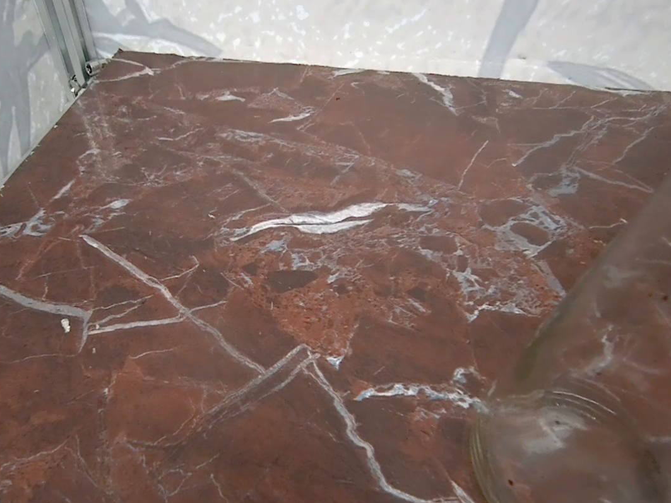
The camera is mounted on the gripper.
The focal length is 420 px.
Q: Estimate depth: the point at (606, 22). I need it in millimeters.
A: ~406 mm.
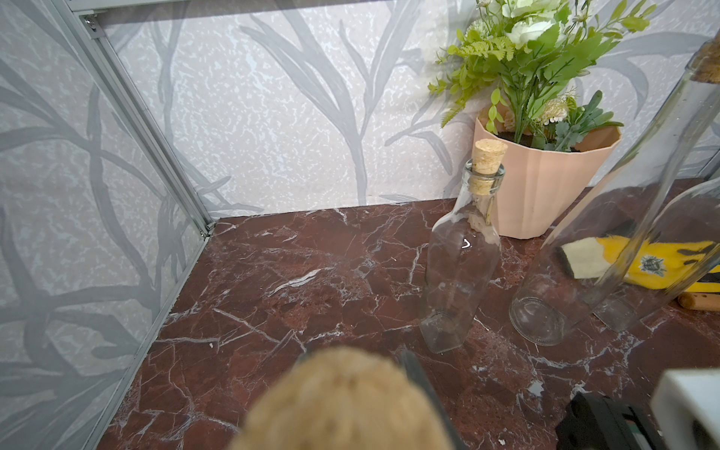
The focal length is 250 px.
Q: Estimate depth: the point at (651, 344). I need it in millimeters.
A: ~338 mm.
